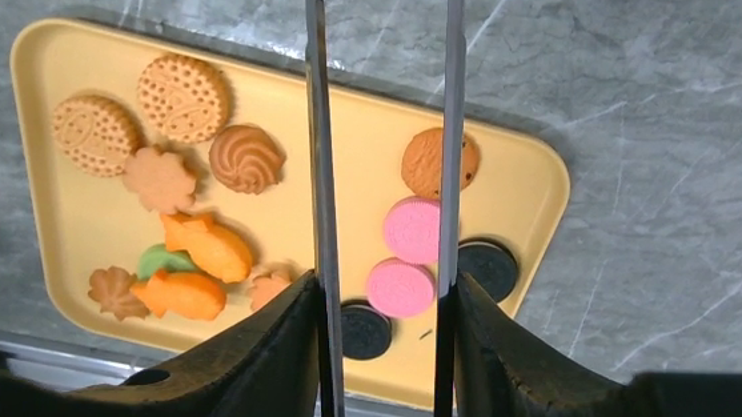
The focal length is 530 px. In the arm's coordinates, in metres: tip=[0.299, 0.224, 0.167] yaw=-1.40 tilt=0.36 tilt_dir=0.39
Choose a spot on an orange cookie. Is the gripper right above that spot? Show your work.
Orange cookie: at (184, 93)
Going straight down, the gripper lands at: (422, 112)
Error right in the image ≈ -0.124 m
Error up in the image ≈ 0.010 m
Image right, in the arm's axes = (cos(yaw), sin(yaw)) = (cos(-1.40), sin(-1.40)) = (0.170, -0.985)
Image up, in the arm's axes = (-sin(yaw), cos(yaw)) = (0.985, 0.170)
Move = error right × image right + error up × image up = -0.124 × (0.170, -0.985) + 0.010 × (0.985, 0.170) = (-0.011, 0.124) m
Goal = tip + move = (0.299, 0.224) + (-0.011, 0.124) = (0.288, 0.348) m
Distance to move = √((-0.011)² + 0.124²) = 0.124 m
Lined up (within 0.02 m)? 0.124 ≥ 0.02, so no
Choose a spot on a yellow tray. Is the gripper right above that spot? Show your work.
Yellow tray: at (95, 225)
Going straight down, the gripper lands at: (422, 112)
Error right in the image ≈ -0.210 m
Error up in the image ≈ -0.082 m
Image right, in the arm's axes = (cos(yaw), sin(yaw)) = (cos(-1.40), sin(-1.40)) = (0.170, -0.985)
Image up, in the arm's axes = (-sin(yaw), cos(yaw)) = (0.985, 0.170)
Move = error right × image right + error up × image up = -0.210 × (0.170, -0.985) + (-0.082) × (0.985, 0.170) = (-0.116, 0.193) m
Goal = tip + move = (0.299, 0.224) + (-0.116, 0.193) = (0.183, 0.417) m
Distance to move = √((-0.116)² + 0.193²) = 0.225 m
Lined up (within 0.02 m)? 0.225 ≥ 0.02, so no
